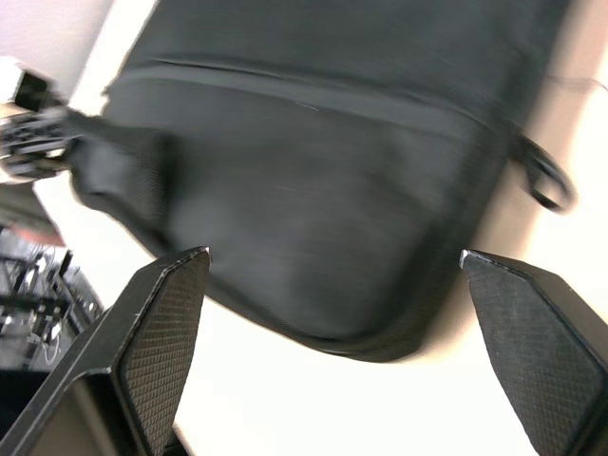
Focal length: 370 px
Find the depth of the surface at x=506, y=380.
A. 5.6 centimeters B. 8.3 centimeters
B
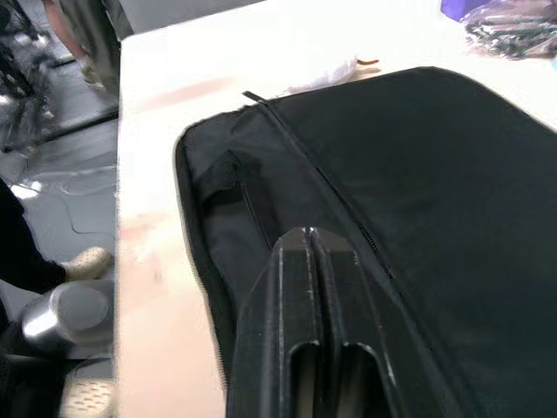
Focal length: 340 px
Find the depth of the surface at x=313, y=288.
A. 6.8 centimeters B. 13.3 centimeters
A
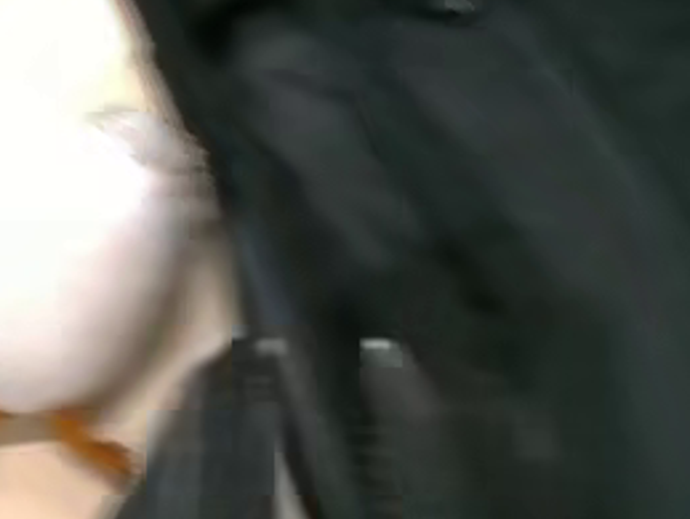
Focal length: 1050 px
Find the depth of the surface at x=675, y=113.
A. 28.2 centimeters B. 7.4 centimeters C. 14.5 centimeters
A
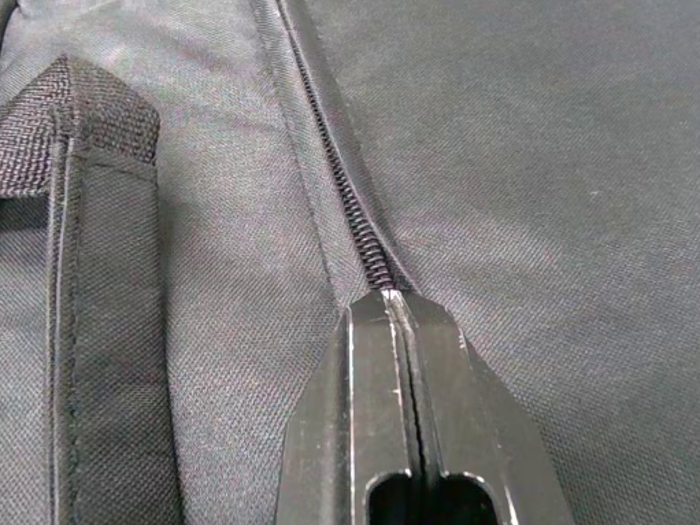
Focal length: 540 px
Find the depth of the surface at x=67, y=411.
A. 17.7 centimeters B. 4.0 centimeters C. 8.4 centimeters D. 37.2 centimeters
C
